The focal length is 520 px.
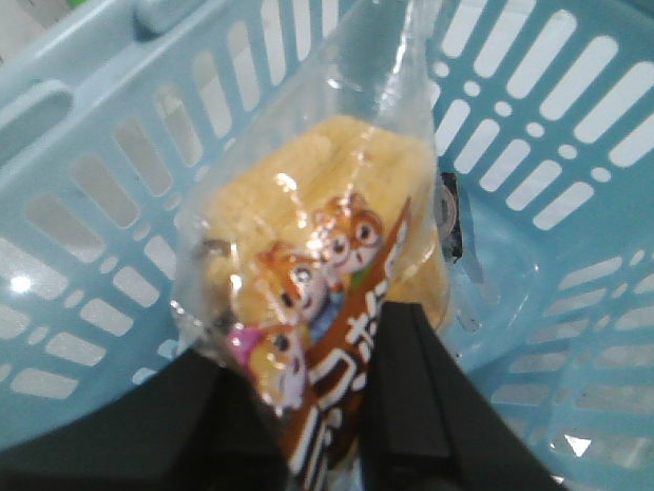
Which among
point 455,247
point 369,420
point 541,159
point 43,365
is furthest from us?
point 455,247

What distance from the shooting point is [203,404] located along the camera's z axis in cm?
7.8

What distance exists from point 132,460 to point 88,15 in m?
0.137

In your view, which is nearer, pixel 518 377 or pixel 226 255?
pixel 226 255

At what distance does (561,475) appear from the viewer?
0.187m

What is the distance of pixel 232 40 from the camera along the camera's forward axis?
206 millimetres

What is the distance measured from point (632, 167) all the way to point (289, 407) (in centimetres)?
22.5

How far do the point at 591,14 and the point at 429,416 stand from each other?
0.189 metres

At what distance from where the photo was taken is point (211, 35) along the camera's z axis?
0.634 feet

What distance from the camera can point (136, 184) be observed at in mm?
206

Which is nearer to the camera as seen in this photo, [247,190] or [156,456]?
[156,456]

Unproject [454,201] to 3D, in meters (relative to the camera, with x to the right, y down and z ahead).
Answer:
(0.075, -0.026, 0.306)

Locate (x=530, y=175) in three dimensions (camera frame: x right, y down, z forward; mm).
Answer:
(113, -39, 287)

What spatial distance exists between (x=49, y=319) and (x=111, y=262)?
0.104ft

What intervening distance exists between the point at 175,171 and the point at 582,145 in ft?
0.632

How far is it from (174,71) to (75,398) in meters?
0.161

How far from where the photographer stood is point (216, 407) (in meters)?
0.083

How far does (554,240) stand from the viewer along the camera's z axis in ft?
1.017

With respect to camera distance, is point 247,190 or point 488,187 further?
point 488,187

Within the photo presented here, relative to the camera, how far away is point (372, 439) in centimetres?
8.5

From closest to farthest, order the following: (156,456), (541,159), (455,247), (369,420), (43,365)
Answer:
1. (156,456)
2. (369,420)
3. (43,365)
4. (541,159)
5. (455,247)

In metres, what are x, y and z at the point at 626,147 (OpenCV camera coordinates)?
(0.137, -0.045, 0.236)

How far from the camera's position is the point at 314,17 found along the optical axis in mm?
247
